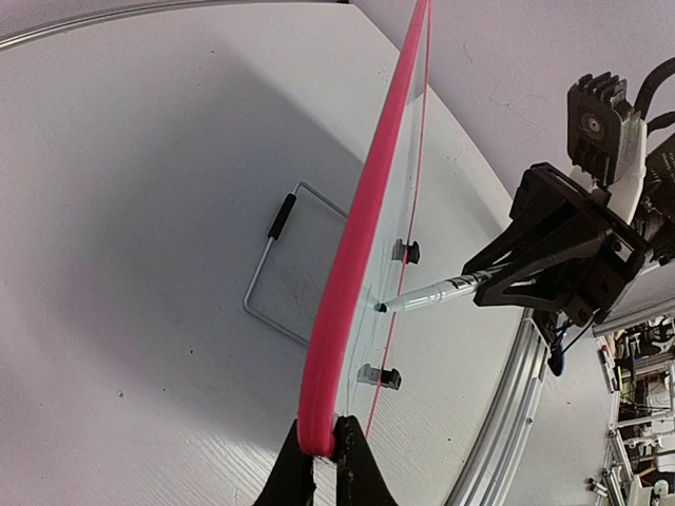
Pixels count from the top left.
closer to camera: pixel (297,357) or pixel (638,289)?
pixel (297,357)

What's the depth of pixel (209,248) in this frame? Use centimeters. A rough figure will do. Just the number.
30

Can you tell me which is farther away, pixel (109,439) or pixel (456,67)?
pixel (456,67)

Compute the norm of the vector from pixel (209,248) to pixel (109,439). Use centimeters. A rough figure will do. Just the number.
18

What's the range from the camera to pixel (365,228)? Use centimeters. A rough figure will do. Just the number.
7

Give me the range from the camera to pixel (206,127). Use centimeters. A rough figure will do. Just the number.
35

